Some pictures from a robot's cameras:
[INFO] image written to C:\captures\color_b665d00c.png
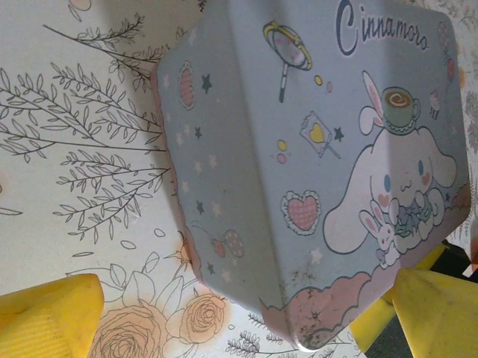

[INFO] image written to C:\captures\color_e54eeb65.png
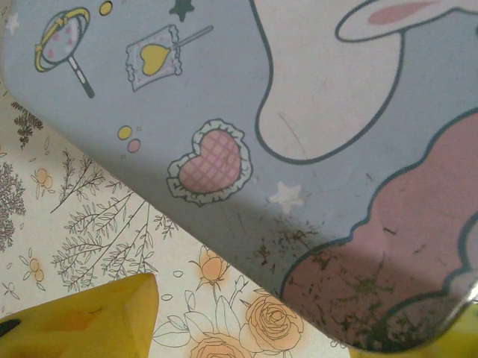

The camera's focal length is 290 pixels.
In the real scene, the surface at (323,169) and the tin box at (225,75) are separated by 2.7 cm, point to point.
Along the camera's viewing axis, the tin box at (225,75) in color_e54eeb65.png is 5.9 cm out.
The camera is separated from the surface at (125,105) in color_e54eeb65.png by 6.9 cm.
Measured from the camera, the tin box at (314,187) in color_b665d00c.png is 10.0 cm away.
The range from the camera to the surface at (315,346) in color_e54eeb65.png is 12.6 cm.
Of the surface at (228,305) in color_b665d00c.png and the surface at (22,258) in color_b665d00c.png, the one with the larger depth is the surface at (228,305) in color_b665d00c.png.
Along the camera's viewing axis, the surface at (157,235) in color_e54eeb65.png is 15.7 cm out.
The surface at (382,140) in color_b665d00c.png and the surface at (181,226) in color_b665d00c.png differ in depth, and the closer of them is the surface at (382,140) in color_b665d00c.png.
